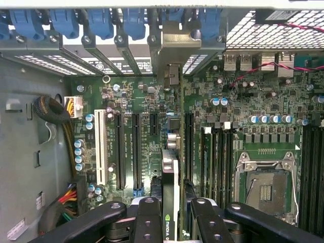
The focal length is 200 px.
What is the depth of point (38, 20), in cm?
11.2
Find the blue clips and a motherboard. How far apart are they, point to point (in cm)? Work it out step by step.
Blue clips: pixel (102, 22), depth ~ 10.8 cm
Motherboard: pixel (212, 97), depth ~ 23.4 cm
Difference across the image ~ 9.6 cm
Depth difference = 23.4 - 10.8 = 12.6 cm
Straight-line distance = sqrt(difference across the image**2 + depth difference**2) = sqrt(9.6**2 + 12.6**2) = 15.8 cm
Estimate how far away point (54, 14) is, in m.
0.107
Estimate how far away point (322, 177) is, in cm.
24.3
